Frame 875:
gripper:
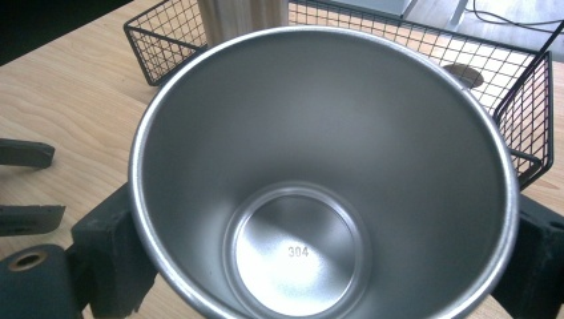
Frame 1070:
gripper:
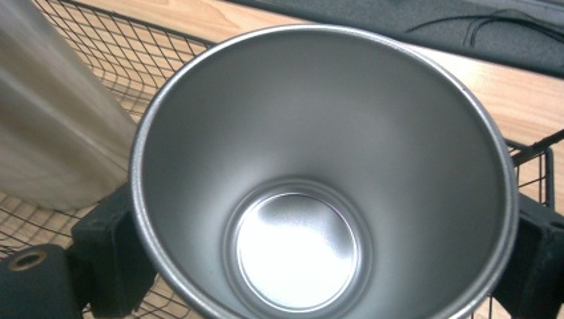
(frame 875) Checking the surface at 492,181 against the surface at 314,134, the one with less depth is the surface at 492,181.
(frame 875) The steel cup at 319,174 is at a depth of 11.7 cm.
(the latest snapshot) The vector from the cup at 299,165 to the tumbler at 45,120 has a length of 12.8 cm.
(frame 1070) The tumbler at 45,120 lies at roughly 14.1 cm from the camera.
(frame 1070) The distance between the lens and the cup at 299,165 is 11.6 cm.
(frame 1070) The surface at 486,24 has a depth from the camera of 124.5 cm.
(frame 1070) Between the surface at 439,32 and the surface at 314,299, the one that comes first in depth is the surface at 314,299.
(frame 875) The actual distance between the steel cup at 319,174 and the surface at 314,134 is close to 2.0 cm.
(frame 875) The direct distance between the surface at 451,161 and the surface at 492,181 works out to 1.3 cm.
